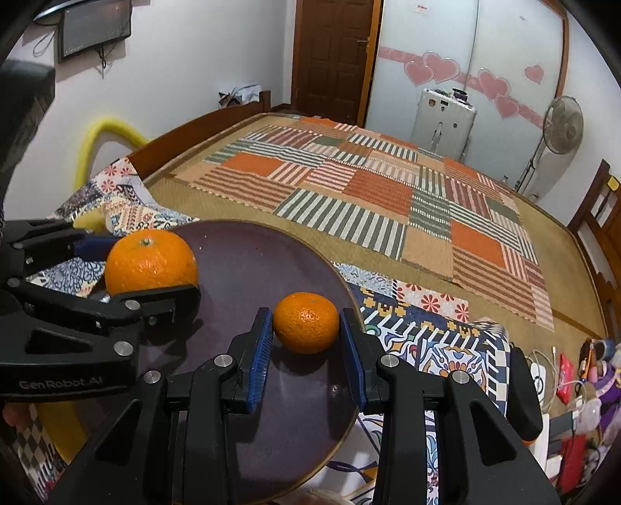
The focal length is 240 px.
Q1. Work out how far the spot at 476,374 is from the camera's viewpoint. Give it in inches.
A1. 5.0 inches.

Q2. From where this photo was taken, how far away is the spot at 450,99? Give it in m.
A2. 1.017 meters.

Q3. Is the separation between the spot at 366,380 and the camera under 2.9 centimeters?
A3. No.

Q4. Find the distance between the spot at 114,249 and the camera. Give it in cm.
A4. 11.3 centimeters.

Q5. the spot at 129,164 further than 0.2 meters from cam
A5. Yes.

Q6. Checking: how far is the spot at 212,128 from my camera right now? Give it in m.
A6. 0.826 meters.

